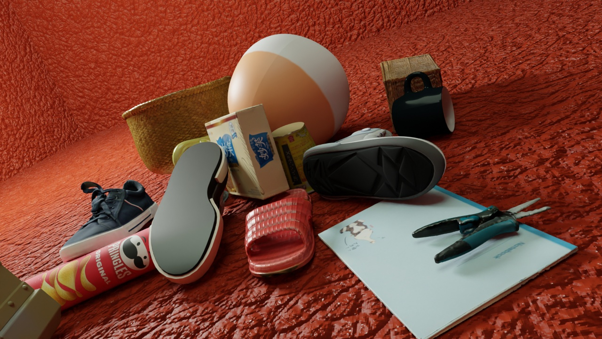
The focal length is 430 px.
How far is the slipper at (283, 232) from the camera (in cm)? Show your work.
Edges: (288, 190), (288, 272)
True size parallel to the image plane ≈ 12.1 cm
Size in the image = 272 − 190 = 82 px
Depth = focal length × true size ÷ size in the image = 430 × 12.1 ÷ 82 = 63.5 cm
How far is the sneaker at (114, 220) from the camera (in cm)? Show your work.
Edges: (60, 249), (157, 207)
True size parallel to the image plane ≈ 20.3 cm
Size in the image = √((157 − 60)² + (249 − 207)²) = 106 px
Depth = focal length × true size ÷ size in the image = 430 × 20.3 ÷ 106 = 82.3 cm
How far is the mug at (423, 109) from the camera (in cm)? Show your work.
Edges: (423, 72), (423, 138)
True size parallel to the image plane ≈ 12.3 cm
Size in the image = 138 − 72 = 66 px
Depth = focal length × true size ÷ size in the image = 430 × 12.3 ÷ 66 = 80.1 cm
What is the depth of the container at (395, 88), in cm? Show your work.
Edges: (384, 87), (441, 74)
True size parallel to the image plane ≈ 12.5 cm
Size in the image = √((441 − 384)² + (87 − 74)²) = 58 px
Depth = focal length × true size ÷ size in the image = 430 × 12.5 ÷ 58 = 92.7 cm
